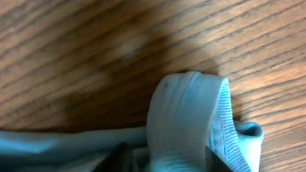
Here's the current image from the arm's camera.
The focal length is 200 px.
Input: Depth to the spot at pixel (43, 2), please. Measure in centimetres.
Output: 10.2cm
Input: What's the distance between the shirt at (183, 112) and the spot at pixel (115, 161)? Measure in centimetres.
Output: 3.7cm
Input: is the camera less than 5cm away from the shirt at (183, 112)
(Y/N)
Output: N
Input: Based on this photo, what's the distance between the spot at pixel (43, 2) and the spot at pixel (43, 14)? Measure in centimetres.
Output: 0.6cm
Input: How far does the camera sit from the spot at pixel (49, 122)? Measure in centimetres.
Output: 13.1cm
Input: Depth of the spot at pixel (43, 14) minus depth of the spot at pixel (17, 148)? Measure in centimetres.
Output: -2.4cm
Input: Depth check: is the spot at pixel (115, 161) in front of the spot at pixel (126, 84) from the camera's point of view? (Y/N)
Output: Y
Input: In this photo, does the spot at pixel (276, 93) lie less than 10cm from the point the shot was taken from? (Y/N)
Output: N
